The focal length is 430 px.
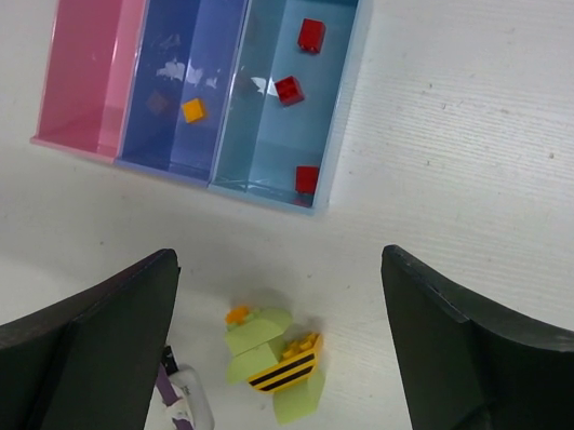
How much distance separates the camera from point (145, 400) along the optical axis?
0.391ft

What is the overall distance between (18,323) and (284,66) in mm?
296

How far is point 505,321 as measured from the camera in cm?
8.1

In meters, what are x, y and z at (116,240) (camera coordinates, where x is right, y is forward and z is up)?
(-0.157, 0.395, -0.023)

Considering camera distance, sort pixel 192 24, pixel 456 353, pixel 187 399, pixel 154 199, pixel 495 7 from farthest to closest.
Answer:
1. pixel 154 199
2. pixel 192 24
3. pixel 495 7
4. pixel 187 399
5. pixel 456 353

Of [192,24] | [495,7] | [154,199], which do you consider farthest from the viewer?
[154,199]

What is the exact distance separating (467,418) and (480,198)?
27.2 centimetres

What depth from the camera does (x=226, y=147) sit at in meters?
0.298

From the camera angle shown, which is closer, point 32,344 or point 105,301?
point 32,344

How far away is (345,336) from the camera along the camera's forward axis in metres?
0.353

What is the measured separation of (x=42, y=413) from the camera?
7.2 centimetres

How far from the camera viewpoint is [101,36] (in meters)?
0.358

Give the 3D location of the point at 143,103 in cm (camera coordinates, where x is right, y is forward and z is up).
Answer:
(-10.7, 31.6, 8.3)

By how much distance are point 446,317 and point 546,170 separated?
10.94 inches

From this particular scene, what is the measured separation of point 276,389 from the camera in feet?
1.108

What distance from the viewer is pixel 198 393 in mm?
250

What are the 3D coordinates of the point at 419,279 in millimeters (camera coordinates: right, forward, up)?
(34, 108, -16)

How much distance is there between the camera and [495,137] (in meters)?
0.313

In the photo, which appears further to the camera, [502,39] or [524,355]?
[502,39]

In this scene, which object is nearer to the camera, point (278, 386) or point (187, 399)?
point (187, 399)

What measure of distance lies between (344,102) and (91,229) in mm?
262

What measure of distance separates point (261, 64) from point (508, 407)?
0.299m

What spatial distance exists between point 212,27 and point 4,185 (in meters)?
0.259
